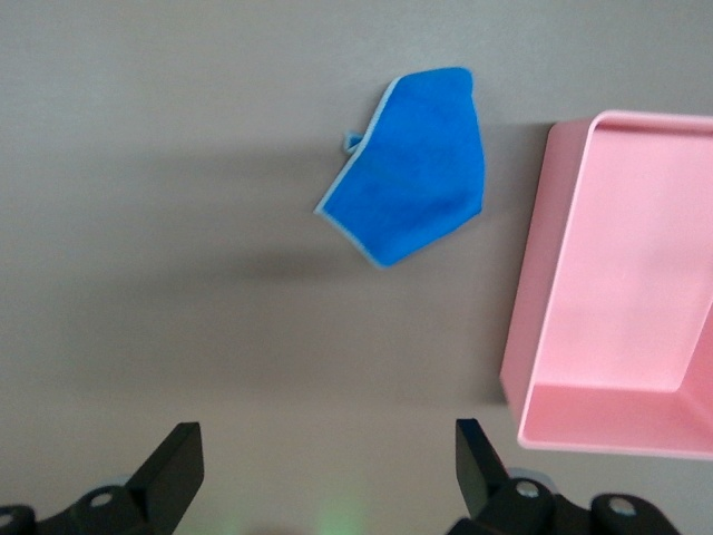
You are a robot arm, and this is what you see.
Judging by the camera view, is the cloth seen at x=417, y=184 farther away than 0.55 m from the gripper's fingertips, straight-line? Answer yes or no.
no
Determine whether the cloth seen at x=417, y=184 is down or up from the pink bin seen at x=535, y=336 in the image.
up
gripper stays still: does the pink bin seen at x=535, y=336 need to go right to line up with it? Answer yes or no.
no
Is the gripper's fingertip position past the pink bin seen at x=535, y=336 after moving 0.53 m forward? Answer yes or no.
yes
